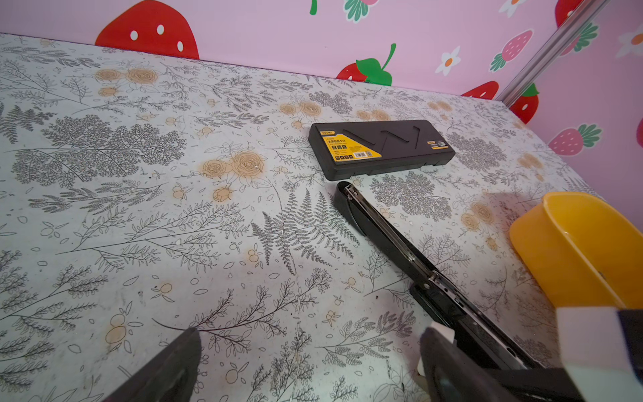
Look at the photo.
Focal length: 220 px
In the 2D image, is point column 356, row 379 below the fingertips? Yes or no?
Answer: Yes
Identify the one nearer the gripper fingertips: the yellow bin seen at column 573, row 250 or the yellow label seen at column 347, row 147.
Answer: The yellow label
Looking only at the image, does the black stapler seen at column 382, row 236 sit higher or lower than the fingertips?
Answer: Higher
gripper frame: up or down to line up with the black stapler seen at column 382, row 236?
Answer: Down
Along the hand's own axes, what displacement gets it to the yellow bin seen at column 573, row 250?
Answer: 303 millimetres right, 66 millimetres down and 146 millimetres forward
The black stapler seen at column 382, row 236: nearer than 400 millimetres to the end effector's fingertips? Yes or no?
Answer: Yes
